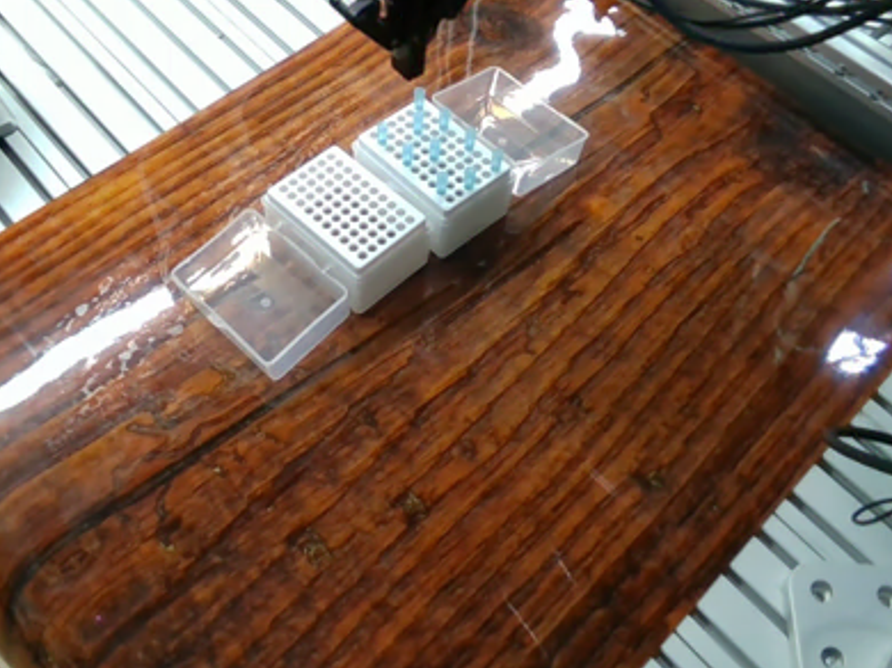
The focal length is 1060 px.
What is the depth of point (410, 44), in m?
0.725
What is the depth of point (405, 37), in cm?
71.7
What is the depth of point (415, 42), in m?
0.727
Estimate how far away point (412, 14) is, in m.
0.696
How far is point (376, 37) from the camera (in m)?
0.696
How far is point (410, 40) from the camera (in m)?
0.721
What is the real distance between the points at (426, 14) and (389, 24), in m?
0.025
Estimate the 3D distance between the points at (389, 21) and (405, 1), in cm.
3.3
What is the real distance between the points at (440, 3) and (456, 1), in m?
0.022
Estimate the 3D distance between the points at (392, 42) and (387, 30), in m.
0.012
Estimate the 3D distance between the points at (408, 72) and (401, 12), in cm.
5.7
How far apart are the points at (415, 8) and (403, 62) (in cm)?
5.9
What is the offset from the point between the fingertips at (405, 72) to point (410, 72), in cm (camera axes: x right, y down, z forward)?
0.3, 0.3, -1.6
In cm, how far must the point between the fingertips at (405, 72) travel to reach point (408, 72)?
1.6
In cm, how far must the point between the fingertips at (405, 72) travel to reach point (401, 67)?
1.9
